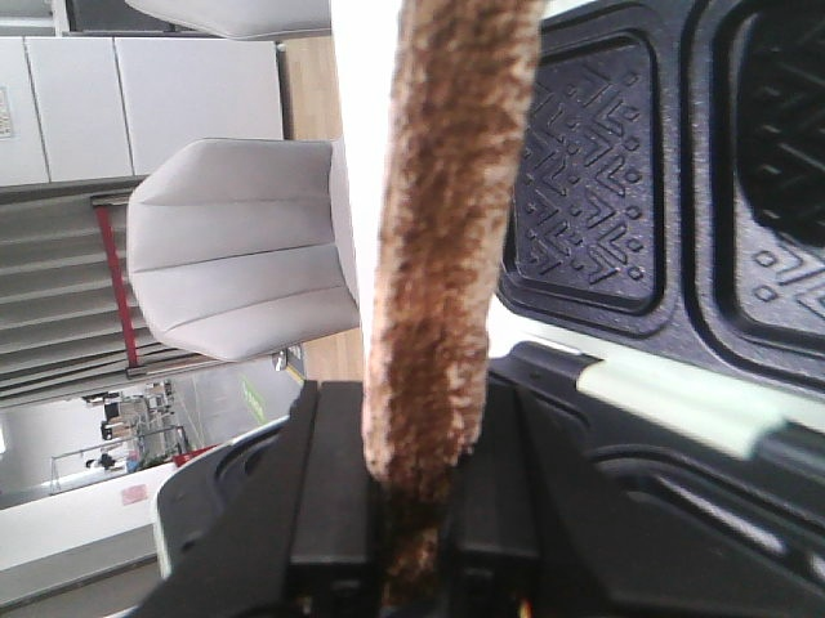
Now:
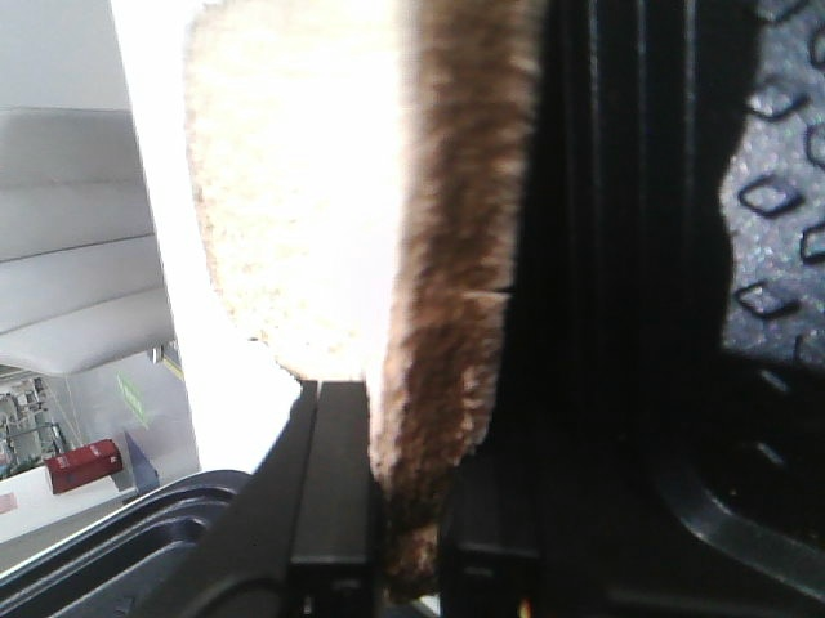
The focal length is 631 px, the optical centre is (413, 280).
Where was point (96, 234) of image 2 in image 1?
[262, 244]
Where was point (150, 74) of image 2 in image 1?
[372, 112]
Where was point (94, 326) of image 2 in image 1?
[259, 321]
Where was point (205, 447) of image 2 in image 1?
hidden
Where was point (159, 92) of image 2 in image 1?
[379, 125]
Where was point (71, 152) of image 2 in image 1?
[249, 174]
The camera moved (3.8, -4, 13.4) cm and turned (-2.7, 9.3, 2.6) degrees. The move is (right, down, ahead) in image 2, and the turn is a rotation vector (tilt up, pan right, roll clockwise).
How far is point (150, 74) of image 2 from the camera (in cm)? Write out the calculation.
In image 1: (372, 112)
Lens distortion: small
Corrected for the turn = (372, 112) rotated by (2.7, -9.3, -2.6) degrees = (257, 79)
Parallax in x = 257 - 150 = 107 px
Pixels from centre = 257 - 413 = -156 px
Depth = (focal length * move right - pixels from centre * move ahead) / parallax = (631 * 3.8 - (-156) * 13.4) / 107 = (2397.8 - (-2090.4)) / 107 = 4488.2 / 107 = 41.9 cm
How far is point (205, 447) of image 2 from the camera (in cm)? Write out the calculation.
In image 1: hidden, so can't triangulate
Depth by eye ≈ 50.8 cm
